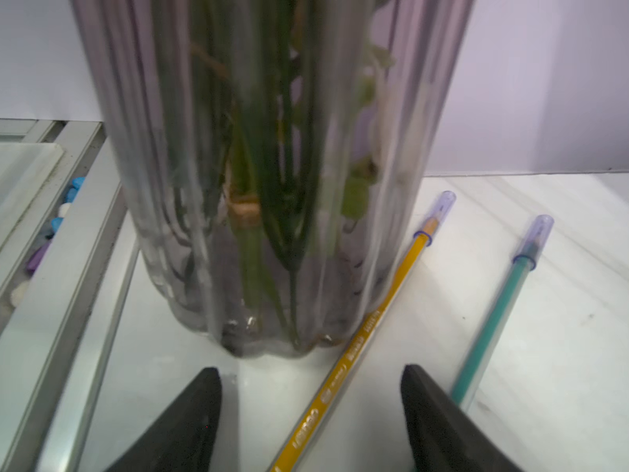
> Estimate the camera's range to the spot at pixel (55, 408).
Estimated at 3.5 in.
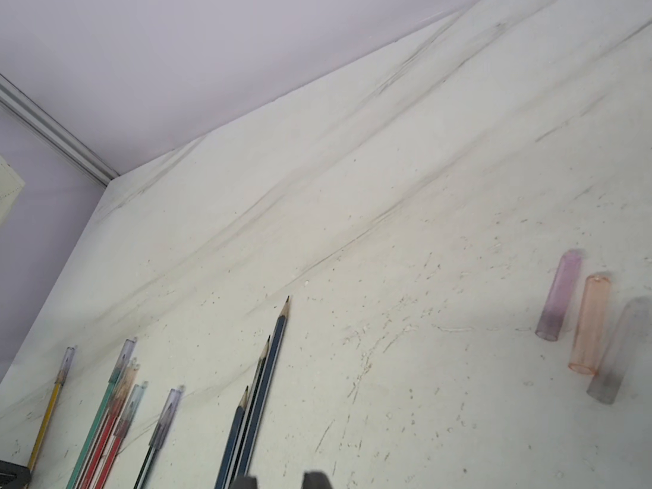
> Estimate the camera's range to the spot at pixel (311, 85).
Estimated at 20.2 in.
